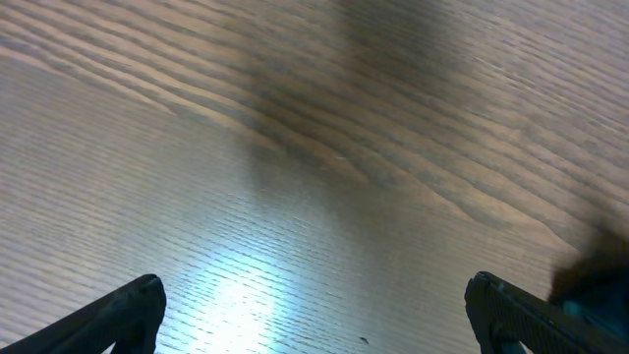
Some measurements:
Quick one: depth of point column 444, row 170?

Approximately 0.220 metres.

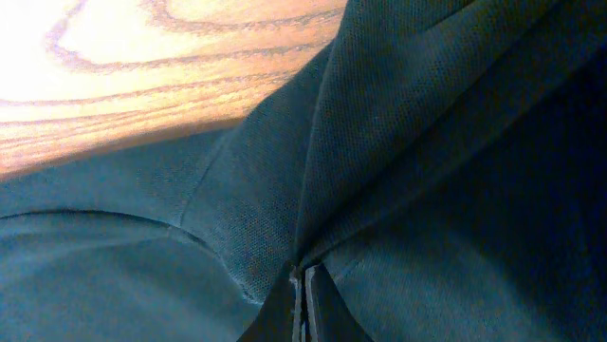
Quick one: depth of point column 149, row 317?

Approximately 0.173 metres.

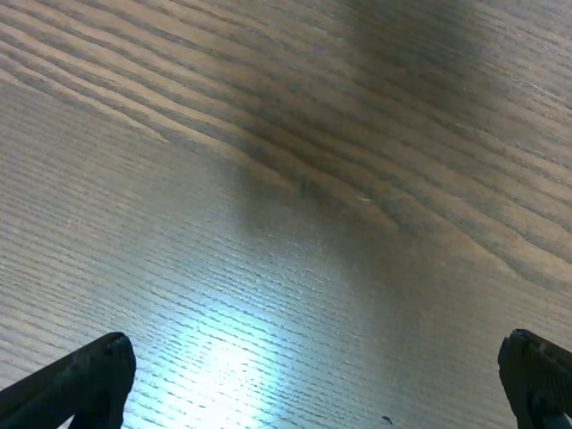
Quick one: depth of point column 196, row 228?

Approximately 0.216 metres.

